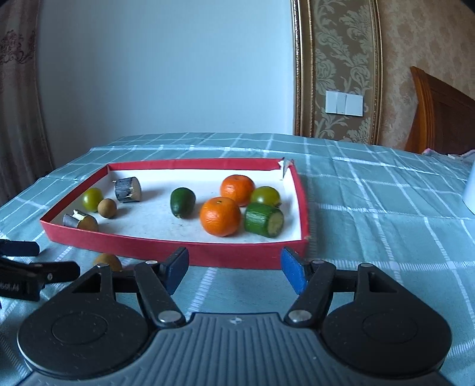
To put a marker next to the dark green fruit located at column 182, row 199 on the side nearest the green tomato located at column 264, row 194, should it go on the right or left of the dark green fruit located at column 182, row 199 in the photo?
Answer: Right.
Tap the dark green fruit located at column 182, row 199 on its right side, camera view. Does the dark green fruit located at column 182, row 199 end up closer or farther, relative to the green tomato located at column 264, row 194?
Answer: Farther.
